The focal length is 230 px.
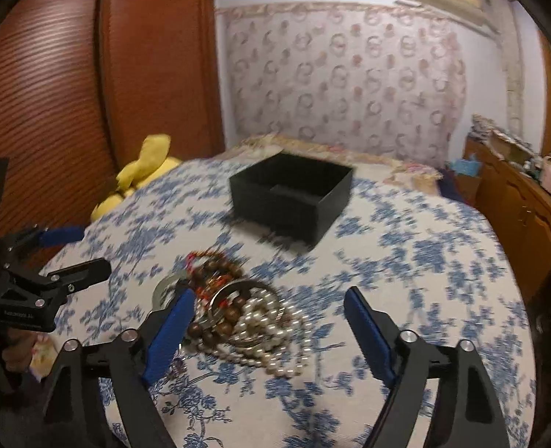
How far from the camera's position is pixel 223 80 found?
6.406 feet

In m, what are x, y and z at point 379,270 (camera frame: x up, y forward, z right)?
(-0.049, 0.221, 0.112)

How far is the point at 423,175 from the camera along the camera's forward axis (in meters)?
1.093

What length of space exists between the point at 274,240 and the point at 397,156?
2.100m

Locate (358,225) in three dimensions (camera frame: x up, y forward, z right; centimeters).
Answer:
(-0.1, 28.8, 11.0)

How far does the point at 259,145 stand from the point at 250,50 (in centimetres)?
127.7

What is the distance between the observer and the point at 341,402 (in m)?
0.119

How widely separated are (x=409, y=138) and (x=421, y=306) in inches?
82.57

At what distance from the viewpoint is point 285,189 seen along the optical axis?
373mm

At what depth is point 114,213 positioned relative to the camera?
1.128 ft

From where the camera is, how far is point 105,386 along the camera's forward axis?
0.366 feet

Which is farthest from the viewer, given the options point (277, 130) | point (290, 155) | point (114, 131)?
point (277, 130)

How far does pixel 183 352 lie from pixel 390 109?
7.226 feet

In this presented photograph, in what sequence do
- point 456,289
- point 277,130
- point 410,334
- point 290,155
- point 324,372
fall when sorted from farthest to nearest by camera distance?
point 277,130, point 290,155, point 456,289, point 324,372, point 410,334

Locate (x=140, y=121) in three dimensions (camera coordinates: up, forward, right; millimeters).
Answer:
(468, 807, -600)

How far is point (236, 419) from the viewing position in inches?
4.36

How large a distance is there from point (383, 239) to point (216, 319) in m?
0.215

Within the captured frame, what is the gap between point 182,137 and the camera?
1.108 m

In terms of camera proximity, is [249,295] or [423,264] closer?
[249,295]

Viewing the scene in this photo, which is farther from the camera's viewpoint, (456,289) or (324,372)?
(456,289)

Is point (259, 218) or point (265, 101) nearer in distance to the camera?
point (259, 218)

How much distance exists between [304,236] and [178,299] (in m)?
0.181

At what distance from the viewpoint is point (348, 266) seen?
229 millimetres
